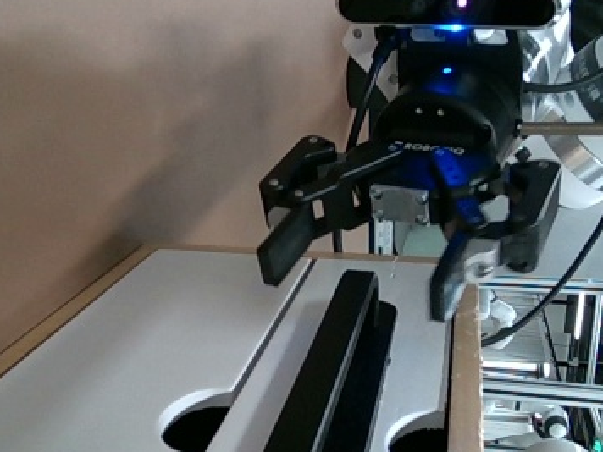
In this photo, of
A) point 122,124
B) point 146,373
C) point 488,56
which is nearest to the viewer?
point 146,373

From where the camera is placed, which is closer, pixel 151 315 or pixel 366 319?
pixel 366 319

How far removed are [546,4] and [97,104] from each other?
9.51 inches

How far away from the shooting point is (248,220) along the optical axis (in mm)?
647

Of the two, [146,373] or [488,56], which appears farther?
[488,56]

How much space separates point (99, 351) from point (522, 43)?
251 mm

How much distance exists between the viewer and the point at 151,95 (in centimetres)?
43.8

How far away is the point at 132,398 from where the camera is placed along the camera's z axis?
0.265m

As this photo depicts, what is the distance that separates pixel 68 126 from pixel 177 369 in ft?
0.490

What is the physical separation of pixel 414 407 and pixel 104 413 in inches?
4.75

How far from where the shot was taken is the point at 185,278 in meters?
0.377

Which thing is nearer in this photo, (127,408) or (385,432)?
(385,432)

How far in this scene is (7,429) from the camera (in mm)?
252

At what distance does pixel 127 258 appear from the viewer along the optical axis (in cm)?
41.0

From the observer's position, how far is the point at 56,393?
274 mm

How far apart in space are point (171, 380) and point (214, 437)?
4.6cm

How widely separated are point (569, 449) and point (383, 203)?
2.004 feet

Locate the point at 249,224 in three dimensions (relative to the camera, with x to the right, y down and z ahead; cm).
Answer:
(-5.1, -0.2, 65.3)

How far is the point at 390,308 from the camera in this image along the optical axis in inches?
12.20

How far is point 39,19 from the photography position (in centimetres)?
31.9

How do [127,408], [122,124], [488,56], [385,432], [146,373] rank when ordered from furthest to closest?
[122,124] → [488,56] → [146,373] → [127,408] → [385,432]

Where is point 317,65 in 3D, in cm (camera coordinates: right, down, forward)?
(2.2, -22.5, 92.0)

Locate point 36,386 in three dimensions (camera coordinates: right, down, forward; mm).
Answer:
(-113, 69, 279)
